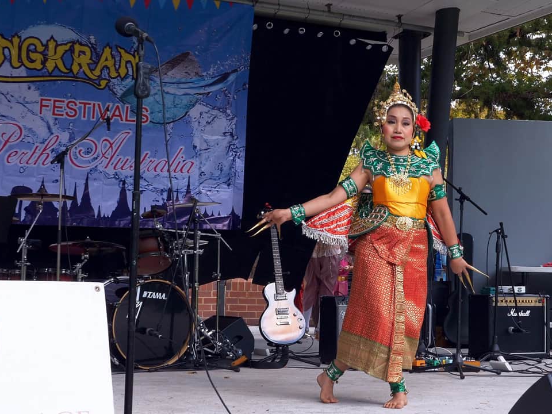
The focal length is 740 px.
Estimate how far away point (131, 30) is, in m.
3.197
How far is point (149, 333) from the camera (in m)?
5.789
